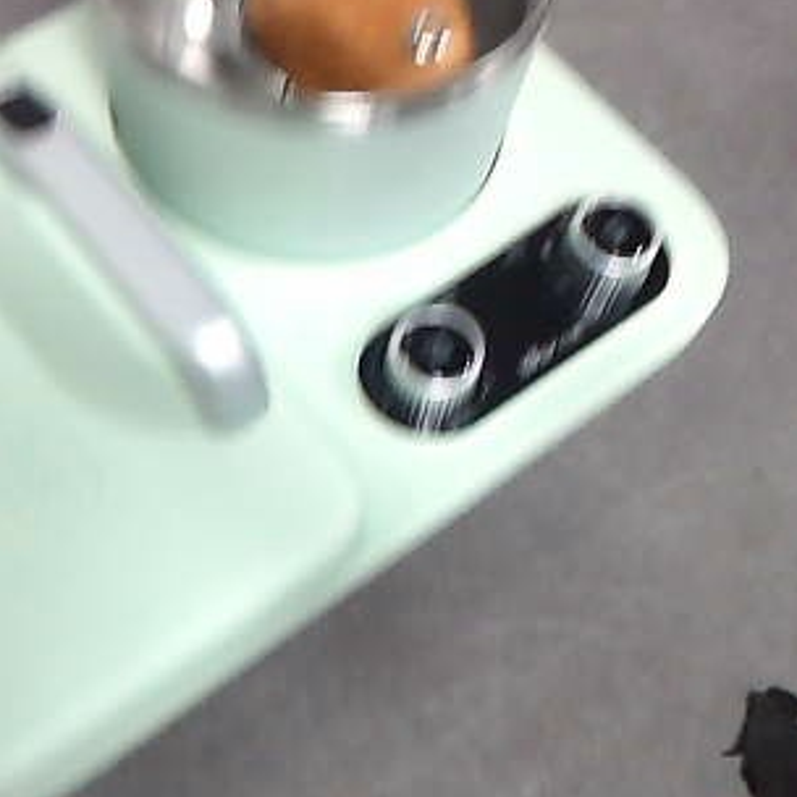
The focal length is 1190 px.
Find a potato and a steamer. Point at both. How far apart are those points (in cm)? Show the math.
Potato: pixel (352, 14), depth ≈ 38.4 cm
Steamer: pixel (300, 184), depth ≈ 39.0 cm
Difference across the image ≈ 5.6 cm
Depth difference = 39.0 − 38.4 = 0.6 cm
Straight-line distance = √(difference across the image² + depth difference²) = √(5.6² + 0.6²) = 5.6 cm
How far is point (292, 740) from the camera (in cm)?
42.9
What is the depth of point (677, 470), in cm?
47.6
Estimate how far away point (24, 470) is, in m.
0.37
